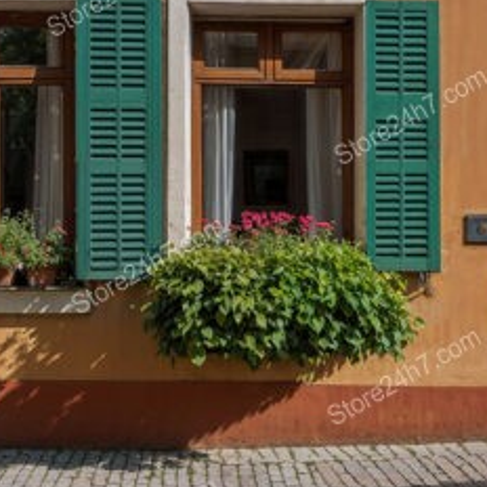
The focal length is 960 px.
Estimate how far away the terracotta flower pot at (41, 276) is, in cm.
642.6
